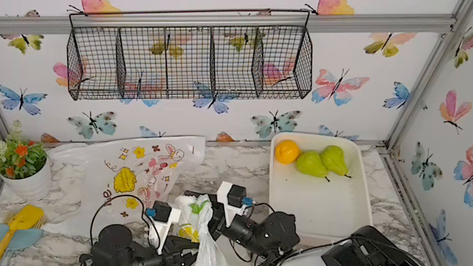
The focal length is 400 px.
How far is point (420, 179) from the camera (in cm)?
113.5
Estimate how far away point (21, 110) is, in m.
1.17
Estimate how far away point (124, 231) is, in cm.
68.9
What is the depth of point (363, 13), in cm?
95.4
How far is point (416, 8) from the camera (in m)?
0.94
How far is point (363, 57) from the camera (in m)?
1.03
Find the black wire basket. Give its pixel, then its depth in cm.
(121, 55), 99.3 cm
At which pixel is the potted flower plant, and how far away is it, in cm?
(23, 166), 101.1 cm
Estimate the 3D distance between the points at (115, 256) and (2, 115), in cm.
72.5
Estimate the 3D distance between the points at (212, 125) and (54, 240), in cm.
56.4
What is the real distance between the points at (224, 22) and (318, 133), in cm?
49.4
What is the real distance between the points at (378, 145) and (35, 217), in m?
1.04
